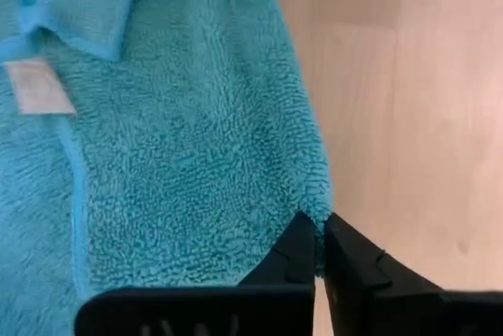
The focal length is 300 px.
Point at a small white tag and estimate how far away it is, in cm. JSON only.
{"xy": [39, 86], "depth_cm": 12.8}
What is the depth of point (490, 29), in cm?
15.3
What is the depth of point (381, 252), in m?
0.069
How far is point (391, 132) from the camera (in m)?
0.152
